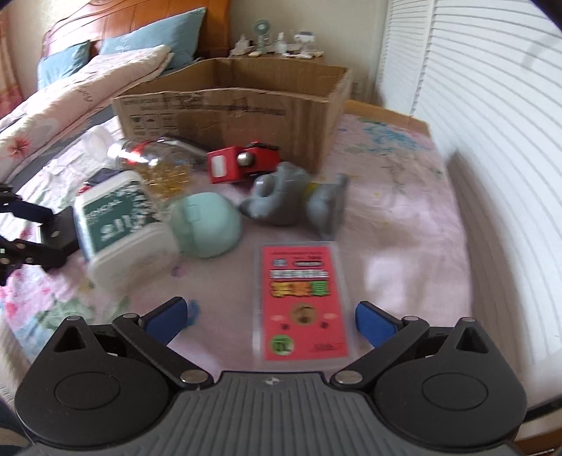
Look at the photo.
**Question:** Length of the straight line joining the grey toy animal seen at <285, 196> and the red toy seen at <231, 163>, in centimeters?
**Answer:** Around 5.7 cm, point to point.

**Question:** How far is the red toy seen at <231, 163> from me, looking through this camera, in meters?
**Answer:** Around 0.199 m.

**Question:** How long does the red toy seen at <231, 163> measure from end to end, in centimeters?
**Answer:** Looks like 6.1 cm.

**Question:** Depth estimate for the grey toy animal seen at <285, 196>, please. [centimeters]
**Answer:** The grey toy animal seen at <285, 196> sits about 17.5 cm away.

